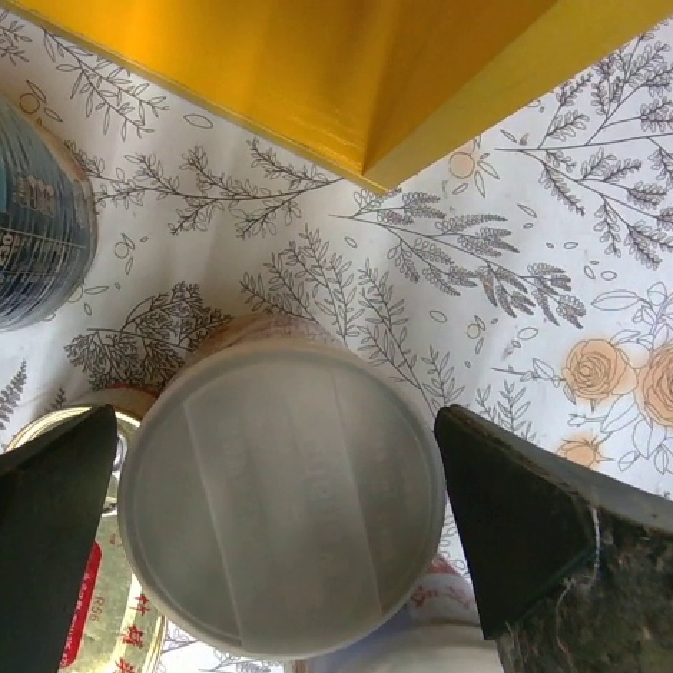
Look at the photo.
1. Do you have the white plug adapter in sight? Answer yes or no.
No.
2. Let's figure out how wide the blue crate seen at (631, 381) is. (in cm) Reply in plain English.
I can't tell, because I don't see any blue crate.
